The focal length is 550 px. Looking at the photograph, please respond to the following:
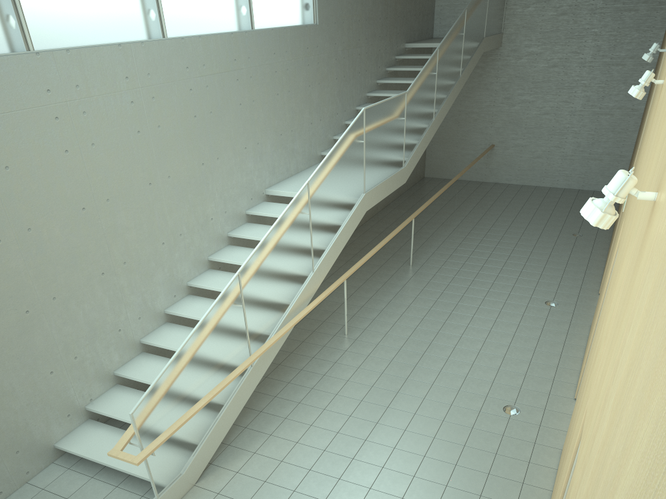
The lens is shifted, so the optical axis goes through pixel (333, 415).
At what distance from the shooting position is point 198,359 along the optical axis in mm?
4971

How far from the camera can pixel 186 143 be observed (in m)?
6.35

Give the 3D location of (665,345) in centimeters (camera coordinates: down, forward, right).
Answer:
(-11, 84, 51)

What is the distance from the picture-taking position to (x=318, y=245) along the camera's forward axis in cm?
655

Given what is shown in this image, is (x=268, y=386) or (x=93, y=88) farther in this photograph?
(x=268, y=386)

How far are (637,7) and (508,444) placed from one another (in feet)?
34.7

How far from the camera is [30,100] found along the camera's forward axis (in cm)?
460

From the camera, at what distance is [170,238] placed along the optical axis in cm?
647

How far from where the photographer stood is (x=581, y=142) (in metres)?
12.4

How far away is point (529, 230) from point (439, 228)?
1720mm

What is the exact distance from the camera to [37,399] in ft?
17.6

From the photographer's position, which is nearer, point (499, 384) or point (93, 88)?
point (93, 88)

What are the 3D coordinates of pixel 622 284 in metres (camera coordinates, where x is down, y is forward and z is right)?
(-0.58, 2.45, 1.28)

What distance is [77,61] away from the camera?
16.1 ft

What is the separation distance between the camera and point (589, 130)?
12246mm

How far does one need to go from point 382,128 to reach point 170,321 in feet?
12.6

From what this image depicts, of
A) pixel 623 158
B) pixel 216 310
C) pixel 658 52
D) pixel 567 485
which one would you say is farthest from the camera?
pixel 623 158

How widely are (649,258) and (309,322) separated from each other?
669 centimetres

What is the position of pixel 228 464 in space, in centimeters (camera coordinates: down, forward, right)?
(51, 557, -105)

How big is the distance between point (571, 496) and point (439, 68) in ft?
29.6

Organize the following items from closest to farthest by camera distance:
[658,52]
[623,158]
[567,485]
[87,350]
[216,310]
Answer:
[567,485], [216,310], [87,350], [658,52], [623,158]

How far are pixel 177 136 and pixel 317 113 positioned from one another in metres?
3.44

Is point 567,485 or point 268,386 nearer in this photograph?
point 567,485
